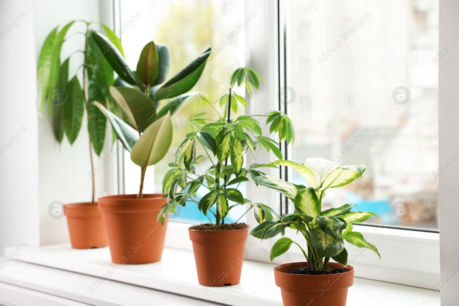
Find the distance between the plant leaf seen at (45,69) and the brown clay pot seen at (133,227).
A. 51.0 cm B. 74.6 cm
A. 51.0 cm
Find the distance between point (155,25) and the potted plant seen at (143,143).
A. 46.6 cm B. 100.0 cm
A. 46.6 cm
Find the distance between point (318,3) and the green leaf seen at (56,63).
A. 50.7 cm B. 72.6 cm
B. 72.6 cm
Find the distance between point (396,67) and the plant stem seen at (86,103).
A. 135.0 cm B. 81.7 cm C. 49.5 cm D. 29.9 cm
B. 81.7 cm
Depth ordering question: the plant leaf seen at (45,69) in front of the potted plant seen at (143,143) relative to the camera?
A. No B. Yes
A. No
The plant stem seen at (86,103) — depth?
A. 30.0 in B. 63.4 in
B. 63.4 in
